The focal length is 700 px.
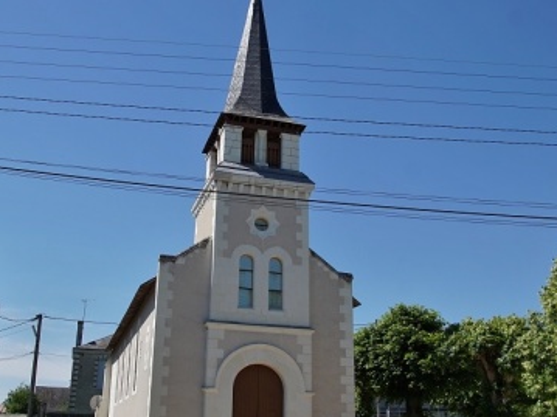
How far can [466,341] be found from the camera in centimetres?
2612

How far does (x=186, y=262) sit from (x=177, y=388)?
13.1 ft

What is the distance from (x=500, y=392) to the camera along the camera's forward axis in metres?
26.2

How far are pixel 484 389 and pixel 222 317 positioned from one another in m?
10.6

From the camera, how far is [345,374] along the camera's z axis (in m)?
23.5

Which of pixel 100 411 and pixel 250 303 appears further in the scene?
pixel 100 411

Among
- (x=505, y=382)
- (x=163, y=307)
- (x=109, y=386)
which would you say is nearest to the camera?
(x=163, y=307)

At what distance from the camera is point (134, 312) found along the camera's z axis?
28780mm

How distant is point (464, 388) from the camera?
26737 mm

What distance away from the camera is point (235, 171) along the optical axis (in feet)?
78.9

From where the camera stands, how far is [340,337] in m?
23.9

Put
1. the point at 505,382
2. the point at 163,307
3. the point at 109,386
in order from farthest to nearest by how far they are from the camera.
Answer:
the point at 109,386
the point at 505,382
the point at 163,307

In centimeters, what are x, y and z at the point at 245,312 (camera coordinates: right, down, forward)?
(-108, 343, 2312)

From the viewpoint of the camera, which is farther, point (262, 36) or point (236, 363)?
point (262, 36)

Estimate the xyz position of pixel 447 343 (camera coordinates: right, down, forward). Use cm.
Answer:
(639, 510, 2670)

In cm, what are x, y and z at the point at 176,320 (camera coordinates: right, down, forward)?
(-325, 354, 2215)

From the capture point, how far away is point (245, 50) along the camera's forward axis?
90.7 feet

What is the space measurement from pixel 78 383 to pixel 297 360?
4322cm

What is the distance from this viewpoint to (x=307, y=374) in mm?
22915

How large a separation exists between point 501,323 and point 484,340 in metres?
1.18

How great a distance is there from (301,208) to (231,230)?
2778 millimetres

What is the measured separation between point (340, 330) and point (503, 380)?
7.05 metres
